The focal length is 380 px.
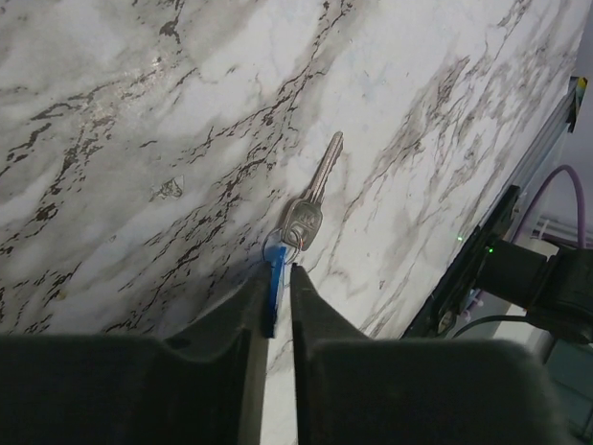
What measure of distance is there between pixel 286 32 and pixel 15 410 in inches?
4.85

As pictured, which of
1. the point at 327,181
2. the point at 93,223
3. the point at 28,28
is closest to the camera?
the point at 28,28

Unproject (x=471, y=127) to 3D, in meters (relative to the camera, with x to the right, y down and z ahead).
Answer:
(0.132, -0.072, 0.281)

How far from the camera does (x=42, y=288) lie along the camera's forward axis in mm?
95

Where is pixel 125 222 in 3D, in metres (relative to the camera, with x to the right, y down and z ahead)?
(-0.049, 0.000, 0.106)

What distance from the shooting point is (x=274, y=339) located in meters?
0.113

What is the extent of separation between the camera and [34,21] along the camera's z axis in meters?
0.076

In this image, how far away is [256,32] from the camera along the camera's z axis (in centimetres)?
11.5

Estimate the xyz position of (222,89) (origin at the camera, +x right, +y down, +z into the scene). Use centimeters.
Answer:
(-2.2, -4.0, 11.3)

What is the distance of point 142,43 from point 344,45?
0.082 meters

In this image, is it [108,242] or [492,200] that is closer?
[108,242]

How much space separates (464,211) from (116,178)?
1.045 feet

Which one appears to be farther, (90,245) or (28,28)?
(90,245)

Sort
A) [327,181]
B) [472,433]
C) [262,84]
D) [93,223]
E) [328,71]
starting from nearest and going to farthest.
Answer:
[472,433] < [93,223] < [262,84] < [328,71] < [327,181]

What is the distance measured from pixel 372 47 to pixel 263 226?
0.089m

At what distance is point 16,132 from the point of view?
0.263ft

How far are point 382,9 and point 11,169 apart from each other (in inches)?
5.68

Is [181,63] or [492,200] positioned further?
[492,200]

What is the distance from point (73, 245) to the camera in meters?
0.097

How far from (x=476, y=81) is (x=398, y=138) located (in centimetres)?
9.9

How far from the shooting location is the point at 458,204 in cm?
32.6

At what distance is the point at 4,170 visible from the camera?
0.081 metres

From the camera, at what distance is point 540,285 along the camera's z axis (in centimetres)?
38.2
